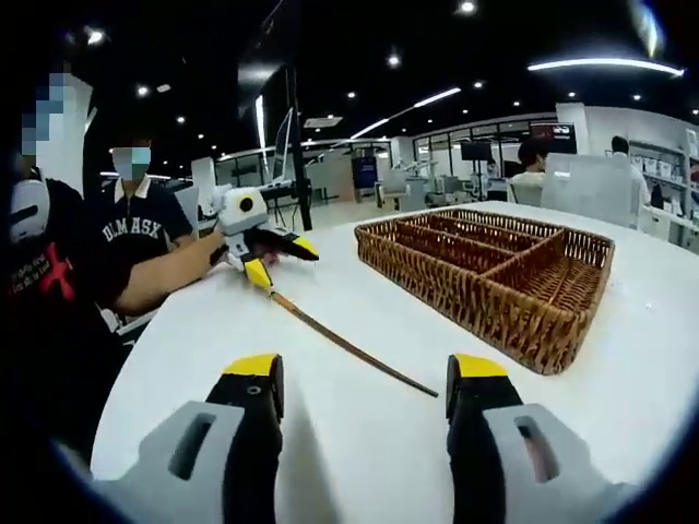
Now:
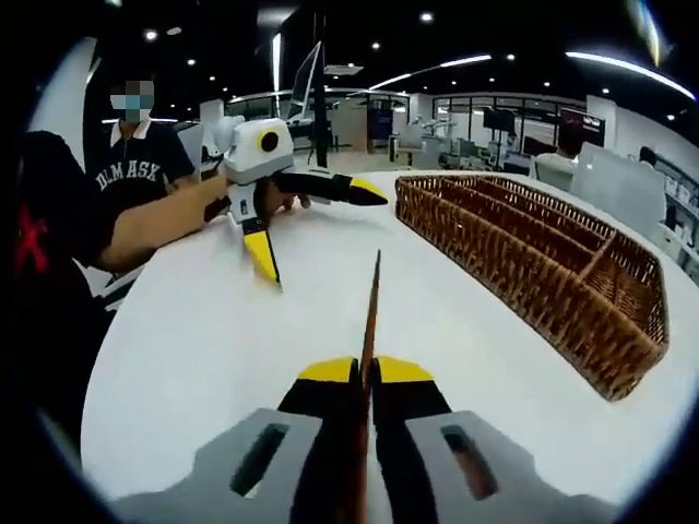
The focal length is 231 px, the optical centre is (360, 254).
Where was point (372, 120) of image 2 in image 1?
[357, 169]
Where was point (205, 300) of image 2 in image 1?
[212, 325]
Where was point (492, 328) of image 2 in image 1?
[420, 328]
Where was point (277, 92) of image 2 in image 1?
[264, 148]
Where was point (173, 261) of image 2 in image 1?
[184, 302]
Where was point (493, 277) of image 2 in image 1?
[422, 290]
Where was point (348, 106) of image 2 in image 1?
[333, 157]
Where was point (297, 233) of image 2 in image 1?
[278, 275]
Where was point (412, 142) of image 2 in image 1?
[396, 187]
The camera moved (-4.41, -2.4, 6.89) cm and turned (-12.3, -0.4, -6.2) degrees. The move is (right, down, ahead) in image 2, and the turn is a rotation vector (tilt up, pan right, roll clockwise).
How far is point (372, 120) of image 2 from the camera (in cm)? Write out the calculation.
In image 1: (357, 169)
Lens distortion: too large to triangulate
Estimated depth ~ 490.0 cm
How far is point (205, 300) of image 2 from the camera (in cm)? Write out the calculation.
In image 1: (212, 325)
Lens distortion: too large to triangulate
Estimated depth ~ 16.2 cm
